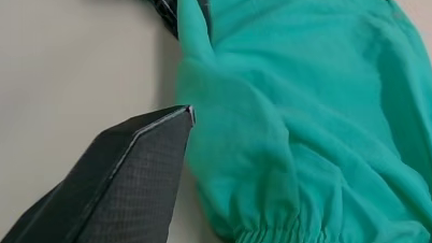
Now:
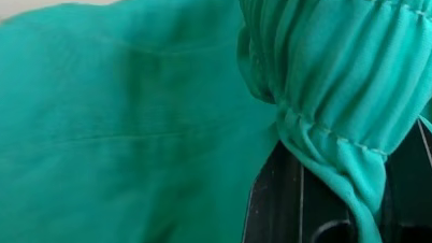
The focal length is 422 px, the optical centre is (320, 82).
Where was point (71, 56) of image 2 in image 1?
out of view
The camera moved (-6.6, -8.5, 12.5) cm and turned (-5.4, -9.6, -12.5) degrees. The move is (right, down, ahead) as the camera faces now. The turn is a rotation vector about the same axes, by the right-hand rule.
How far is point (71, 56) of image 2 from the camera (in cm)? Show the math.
Same point in image 1: out of view, so can't triangulate
Depth ≈ 13.1 cm
